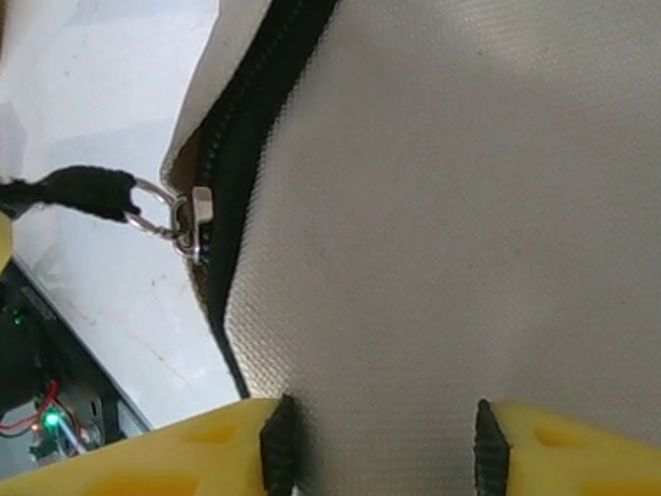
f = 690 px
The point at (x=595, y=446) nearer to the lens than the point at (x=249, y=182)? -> Yes.
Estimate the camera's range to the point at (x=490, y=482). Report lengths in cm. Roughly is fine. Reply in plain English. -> The point at (x=490, y=482) is at a depth of 8 centimetres.
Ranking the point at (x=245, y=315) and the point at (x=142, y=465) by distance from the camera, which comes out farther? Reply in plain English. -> Depth comparison of the point at (x=245, y=315) and the point at (x=142, y=465): the farther is the point at (x=245, y=315).
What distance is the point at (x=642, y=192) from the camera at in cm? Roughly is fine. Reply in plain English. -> In this image, the depth of the point at (x=642, y=192) is roughly 10 centimetres.
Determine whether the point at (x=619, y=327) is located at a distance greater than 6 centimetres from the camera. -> Yes.
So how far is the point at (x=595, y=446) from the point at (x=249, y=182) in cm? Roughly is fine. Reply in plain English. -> distance from the point at (x=595, y=446) to the point at (x=249, y=182) is roughly 7 centimetres
